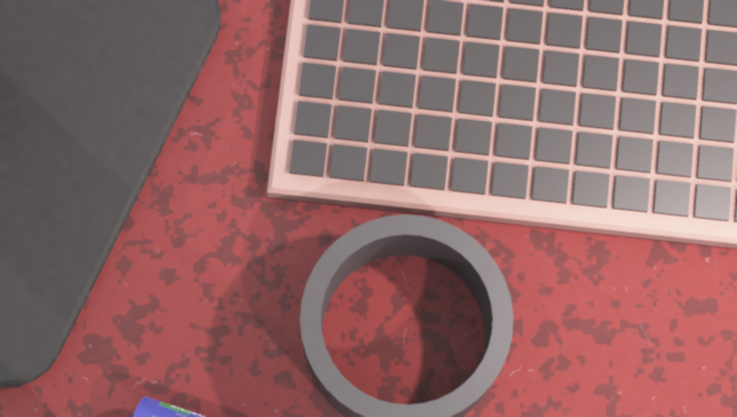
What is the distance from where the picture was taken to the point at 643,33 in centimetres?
87.3

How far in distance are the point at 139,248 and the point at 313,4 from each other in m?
0.142

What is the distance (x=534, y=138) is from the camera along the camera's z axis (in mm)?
864

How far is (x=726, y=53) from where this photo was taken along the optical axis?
87.2 cm

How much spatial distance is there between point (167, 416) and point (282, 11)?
208 mm

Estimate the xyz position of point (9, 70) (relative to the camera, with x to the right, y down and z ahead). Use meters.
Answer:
(-0.170, -0.065, 0.872)

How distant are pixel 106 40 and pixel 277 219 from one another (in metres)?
0.119

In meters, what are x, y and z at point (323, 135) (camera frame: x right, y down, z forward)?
(-0.021, -0.034, 0.860)

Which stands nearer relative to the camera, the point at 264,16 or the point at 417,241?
the point at 417,241

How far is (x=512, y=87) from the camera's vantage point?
0.866 m

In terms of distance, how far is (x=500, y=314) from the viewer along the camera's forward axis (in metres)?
0.811

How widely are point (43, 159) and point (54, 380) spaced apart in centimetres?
10.4

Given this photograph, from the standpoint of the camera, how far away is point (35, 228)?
2.808 feet

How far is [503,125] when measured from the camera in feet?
2.829

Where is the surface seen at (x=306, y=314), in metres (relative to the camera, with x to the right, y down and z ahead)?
(-0.027, 0.047, 0.810)

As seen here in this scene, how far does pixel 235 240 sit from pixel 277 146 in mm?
49

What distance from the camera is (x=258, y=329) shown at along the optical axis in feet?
2.812

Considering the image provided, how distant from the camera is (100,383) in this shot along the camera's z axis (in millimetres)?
851

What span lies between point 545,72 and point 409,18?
0.069m
